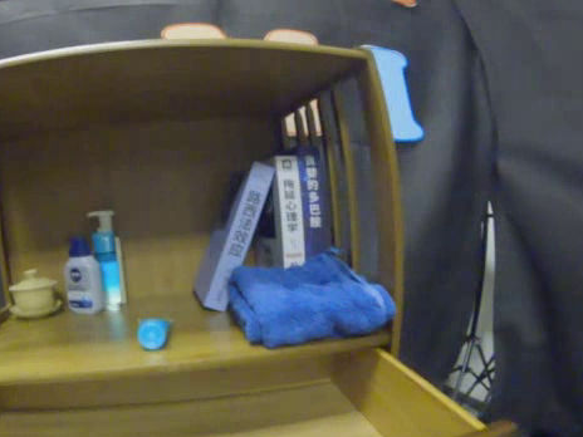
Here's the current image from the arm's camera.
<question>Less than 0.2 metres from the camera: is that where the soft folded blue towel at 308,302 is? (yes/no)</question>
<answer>no</answer>
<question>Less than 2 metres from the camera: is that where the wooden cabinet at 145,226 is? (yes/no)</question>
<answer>yes</answer>
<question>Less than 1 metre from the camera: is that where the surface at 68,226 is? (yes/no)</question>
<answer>yes</answer>
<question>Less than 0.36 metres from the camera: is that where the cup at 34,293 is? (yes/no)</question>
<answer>no</answer>
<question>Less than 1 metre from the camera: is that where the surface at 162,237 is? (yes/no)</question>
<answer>yes</answer>
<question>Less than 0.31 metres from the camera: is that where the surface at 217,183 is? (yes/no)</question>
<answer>no</answer>
